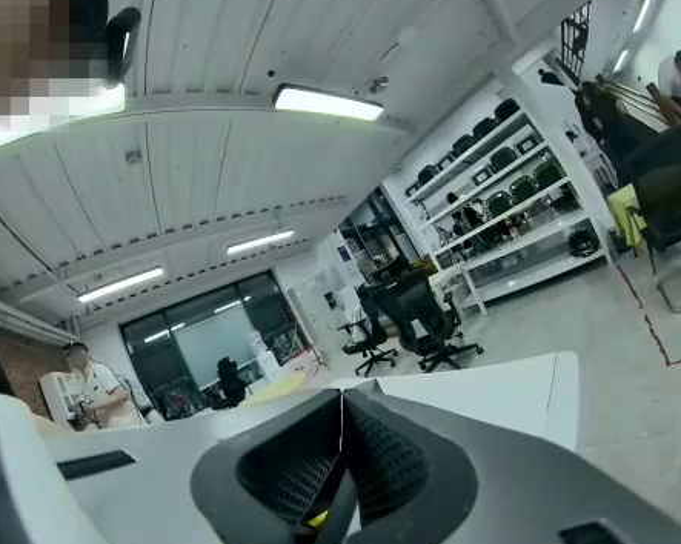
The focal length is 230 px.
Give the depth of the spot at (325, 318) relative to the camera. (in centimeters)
494.3 cm.
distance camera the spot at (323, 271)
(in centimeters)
530.3 cm.
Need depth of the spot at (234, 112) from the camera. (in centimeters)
149.2 cm.
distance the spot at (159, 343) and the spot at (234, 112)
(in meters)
4.516 m.
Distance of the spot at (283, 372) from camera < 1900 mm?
No.
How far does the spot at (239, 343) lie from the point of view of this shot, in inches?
178.2 in.
